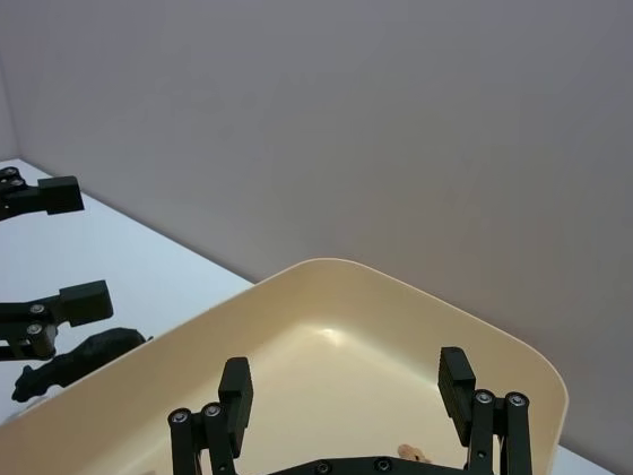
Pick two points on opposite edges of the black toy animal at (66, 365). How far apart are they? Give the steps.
Physical size ≈ 10.2 cm
Edges: (12, 391), (140, 332)
Size in the image = √((140 - 12)² + (391 - 332)²) = 141 px
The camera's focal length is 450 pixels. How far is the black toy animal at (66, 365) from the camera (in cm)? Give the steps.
Distance from the camera = focal length · physical size / size in the image = 450 · 10.2 / 141 = 32.6 cm
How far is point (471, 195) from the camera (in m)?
0.332
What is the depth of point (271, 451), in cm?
33.4
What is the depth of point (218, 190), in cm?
50.3
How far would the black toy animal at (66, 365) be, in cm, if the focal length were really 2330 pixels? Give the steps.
Distance from the camera = focal length · physical size / size in the image = 2330 · 10.2 / 141 = 168.6 cm
